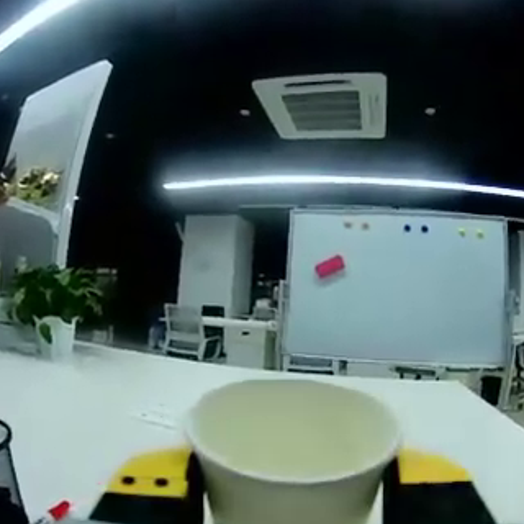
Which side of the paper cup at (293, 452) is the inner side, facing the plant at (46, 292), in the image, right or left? left
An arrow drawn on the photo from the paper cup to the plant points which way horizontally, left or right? left
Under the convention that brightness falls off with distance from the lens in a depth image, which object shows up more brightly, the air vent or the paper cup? the paper cup
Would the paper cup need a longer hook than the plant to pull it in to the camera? no
